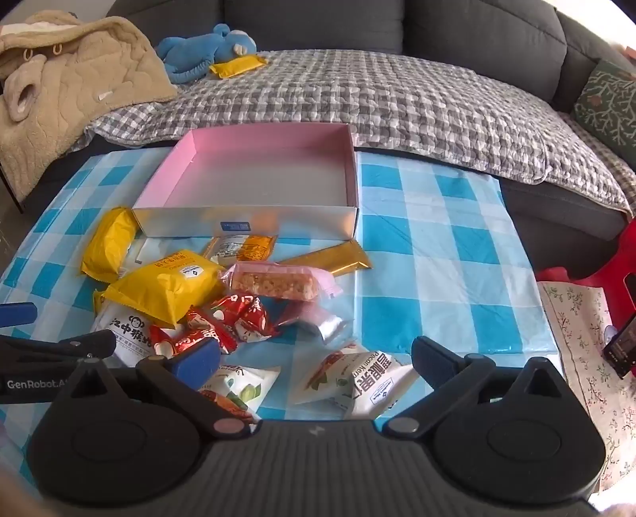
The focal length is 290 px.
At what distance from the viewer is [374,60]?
1.993ft

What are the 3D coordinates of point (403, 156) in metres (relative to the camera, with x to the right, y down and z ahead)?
(0.139, -0.179, 0.426)

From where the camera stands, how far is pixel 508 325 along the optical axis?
24.9 centimetres

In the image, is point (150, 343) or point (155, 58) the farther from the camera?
point (155, 58)

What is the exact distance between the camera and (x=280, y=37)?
68.3 cm

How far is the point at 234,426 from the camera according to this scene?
56 mm

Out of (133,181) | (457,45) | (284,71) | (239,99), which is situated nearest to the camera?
(133,181)

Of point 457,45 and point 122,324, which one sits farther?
point 457,45

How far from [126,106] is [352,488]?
2.389ft

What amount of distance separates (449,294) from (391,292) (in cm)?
6.1

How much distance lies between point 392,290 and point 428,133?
28.4 centimetres

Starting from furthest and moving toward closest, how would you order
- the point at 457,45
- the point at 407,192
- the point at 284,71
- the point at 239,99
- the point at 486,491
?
the point at 457,45 > the point at 284,71 > the point at 239,99 > the point at 407,192 > the point at 486,491

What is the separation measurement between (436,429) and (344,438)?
20 mm

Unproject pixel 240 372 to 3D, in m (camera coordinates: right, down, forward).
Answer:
(-0.050, 0.069, 0.187)

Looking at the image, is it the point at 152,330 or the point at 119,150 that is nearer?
the point at 152,330

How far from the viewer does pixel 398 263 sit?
0.30 metres

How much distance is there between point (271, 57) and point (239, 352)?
75.5cm

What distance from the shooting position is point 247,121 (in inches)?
17.20

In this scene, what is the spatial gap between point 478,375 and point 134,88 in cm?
76.0

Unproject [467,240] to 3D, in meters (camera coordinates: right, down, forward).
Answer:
(0.181, -0.035, 0.318)

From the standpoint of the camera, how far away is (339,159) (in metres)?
0.41

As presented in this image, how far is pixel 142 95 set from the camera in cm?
49.3

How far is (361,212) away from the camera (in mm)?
341
